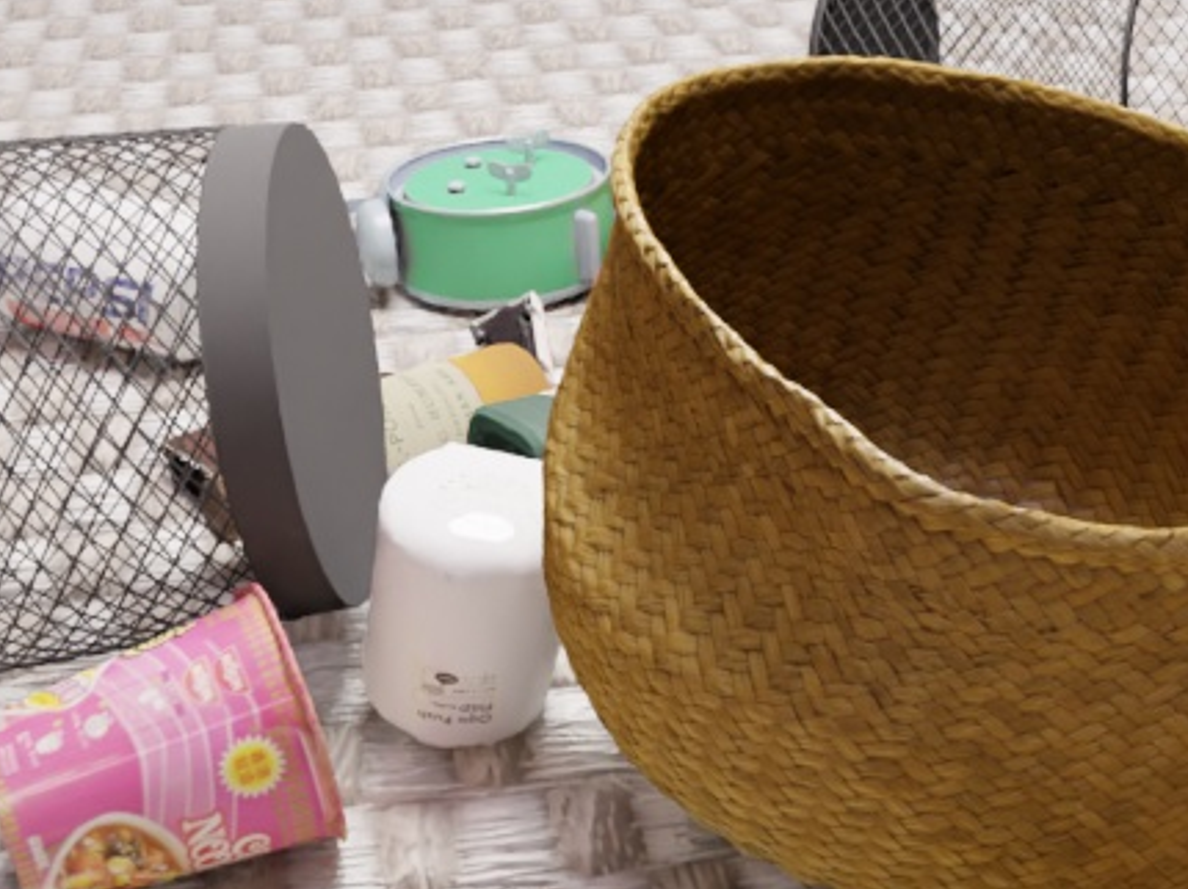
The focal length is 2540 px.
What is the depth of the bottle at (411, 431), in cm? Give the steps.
Edge pixels: (185, 489), (549, 380)
Physical span ~ 16.7 cm
Span in pixels = sqrt((549 - 185)**2 + (489 - 380)**2) = 380 px
Distance from the camera = focal length * physical span / span in pixels = 2540 * 16.7 / 380 = 111.6 cm
